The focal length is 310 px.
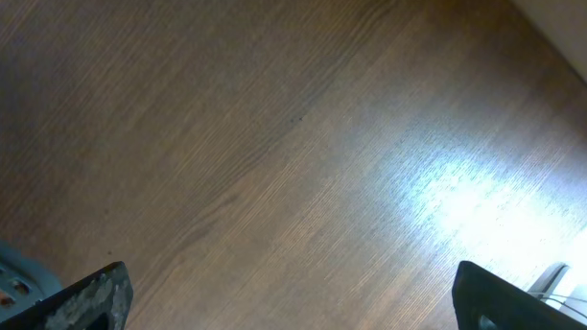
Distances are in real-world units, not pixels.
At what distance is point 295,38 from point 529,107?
0.298 m

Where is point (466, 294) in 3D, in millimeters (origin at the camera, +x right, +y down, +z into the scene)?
(49, 37, 87)

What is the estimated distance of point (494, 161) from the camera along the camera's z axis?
1.249ft

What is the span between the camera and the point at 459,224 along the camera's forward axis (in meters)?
0.387

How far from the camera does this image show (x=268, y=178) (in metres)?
0.354

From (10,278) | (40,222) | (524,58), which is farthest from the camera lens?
(524,58)

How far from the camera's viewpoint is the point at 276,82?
342 mm

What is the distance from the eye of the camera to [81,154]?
329 millimetres

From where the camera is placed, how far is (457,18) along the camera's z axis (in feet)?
1.162

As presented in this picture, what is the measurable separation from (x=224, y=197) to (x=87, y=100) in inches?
6.89

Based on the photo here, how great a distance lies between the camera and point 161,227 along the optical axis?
34.8 cm

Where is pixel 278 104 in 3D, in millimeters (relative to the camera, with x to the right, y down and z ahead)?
(-16, -67, 345)

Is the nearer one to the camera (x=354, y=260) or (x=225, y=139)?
(x=225, y=139)

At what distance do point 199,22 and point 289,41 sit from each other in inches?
3.77

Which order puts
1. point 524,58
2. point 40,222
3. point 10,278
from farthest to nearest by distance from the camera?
point 524,58
point 40,222
point 10,278

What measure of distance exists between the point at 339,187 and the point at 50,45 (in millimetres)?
338

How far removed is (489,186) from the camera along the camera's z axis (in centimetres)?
38.4

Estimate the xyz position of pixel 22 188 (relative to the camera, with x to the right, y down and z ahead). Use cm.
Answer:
(-28.7, 2.5, 32.7)

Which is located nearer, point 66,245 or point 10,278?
point 10,278

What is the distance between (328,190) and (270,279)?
0.414ft

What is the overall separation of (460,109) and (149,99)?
355 millimetres

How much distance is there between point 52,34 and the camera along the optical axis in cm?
31.2
